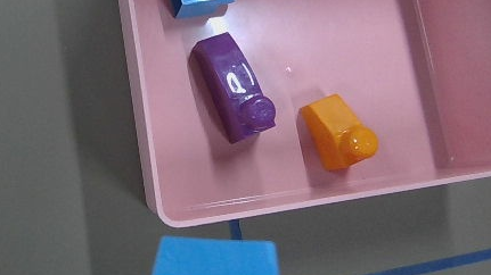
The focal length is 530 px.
1. The orange block vs the box, which is nearer the lens?
A. the box
B. the orange block
B.
2. Is the breadth of the orange block smaller than 3 centimeters?
A. Yes
B. No
B.
